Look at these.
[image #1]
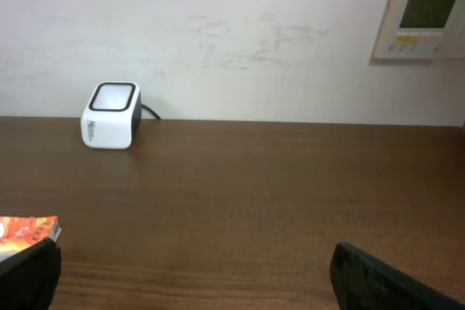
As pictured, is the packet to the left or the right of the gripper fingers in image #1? left
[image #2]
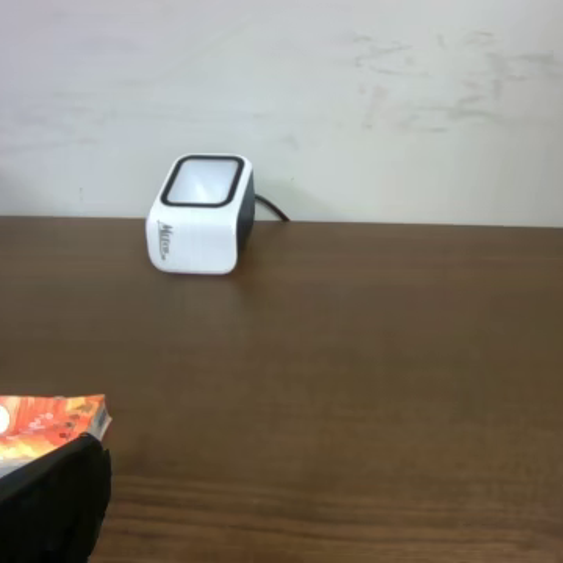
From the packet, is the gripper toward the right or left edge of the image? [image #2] right
